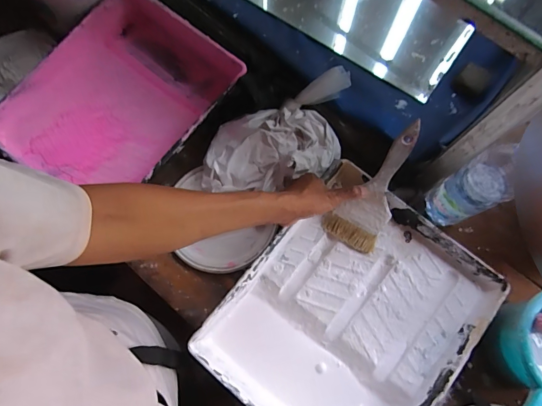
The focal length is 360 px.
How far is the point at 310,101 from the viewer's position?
60.3cm

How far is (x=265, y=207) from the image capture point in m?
0.442

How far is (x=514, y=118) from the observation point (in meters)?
0.357

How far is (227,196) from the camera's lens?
1.359ft

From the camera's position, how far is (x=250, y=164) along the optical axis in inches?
23.05

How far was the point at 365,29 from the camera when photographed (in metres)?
1.043

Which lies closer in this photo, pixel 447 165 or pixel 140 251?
pixel 140 251

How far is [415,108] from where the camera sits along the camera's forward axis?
613mm

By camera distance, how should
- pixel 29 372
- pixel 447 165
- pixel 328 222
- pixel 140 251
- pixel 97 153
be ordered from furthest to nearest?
pixel 97 153 → pixel 328 222 → pixel 447 165 → pixel 140 251 → pixel 29 372

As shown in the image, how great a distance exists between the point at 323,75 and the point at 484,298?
1.355 ft

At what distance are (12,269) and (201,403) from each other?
1.040m

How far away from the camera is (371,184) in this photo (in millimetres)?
516

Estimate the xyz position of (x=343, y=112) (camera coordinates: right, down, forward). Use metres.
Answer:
(0.119, -0.148, 0.593)

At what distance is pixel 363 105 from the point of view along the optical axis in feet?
1.879

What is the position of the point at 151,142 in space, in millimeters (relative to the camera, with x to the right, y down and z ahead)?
(-200, -102, 611)

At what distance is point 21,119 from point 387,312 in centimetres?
66.0

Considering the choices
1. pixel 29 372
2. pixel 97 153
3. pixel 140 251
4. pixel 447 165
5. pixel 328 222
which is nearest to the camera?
pixel 29 372

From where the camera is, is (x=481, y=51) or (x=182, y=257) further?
(x=481, y=51)

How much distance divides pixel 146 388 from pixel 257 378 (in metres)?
0.212

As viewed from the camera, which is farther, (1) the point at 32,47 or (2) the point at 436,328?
(1) the point at 32,47

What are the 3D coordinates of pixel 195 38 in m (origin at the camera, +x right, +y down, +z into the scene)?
(-0.130, -0.285, 0.635)

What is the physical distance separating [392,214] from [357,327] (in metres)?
0.172

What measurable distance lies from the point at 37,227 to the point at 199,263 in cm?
33.5
